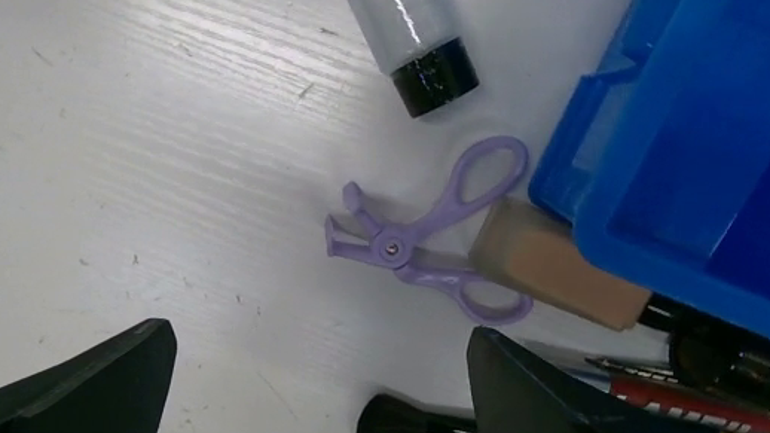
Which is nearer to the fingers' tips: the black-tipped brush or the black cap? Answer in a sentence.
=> The black cap sits closer.
